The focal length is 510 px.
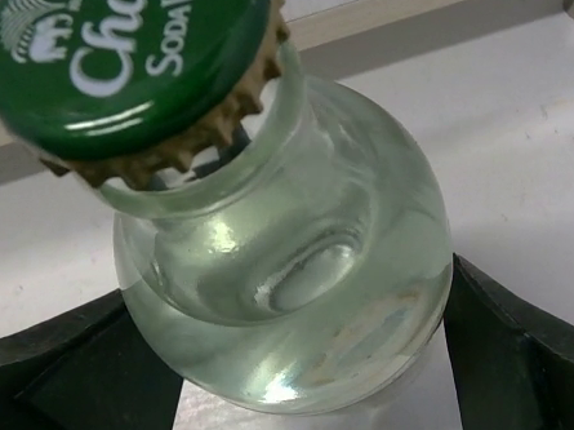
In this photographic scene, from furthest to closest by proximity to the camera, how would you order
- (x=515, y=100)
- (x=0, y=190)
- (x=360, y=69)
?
(x=0, y=190)
(x=360, y=69)
(x=515, y=100)

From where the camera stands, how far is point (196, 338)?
0.091 m

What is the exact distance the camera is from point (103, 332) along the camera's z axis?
105mm

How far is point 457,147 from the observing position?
0.211m

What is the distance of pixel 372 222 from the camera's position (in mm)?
90

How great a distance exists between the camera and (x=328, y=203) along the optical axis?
0.083 meters

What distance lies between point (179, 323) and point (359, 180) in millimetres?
41

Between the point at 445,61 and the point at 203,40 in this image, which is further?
the point at 445,61

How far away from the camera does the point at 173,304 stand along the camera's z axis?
0.090 meters

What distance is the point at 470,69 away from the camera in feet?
0.731

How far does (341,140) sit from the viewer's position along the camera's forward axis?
8.7 centimetres

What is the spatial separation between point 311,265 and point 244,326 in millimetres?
16

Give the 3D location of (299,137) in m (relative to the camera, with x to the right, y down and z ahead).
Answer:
(0.002, -0.011, 0.074)

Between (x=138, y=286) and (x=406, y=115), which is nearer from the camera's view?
(x=138, y=286)

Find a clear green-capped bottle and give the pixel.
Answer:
(303,300)

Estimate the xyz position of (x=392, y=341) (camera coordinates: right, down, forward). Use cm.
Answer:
(1.8, 2.1, 8.3)

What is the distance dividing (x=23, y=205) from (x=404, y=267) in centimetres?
22.0

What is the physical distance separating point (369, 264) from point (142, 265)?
4.0 centimetres
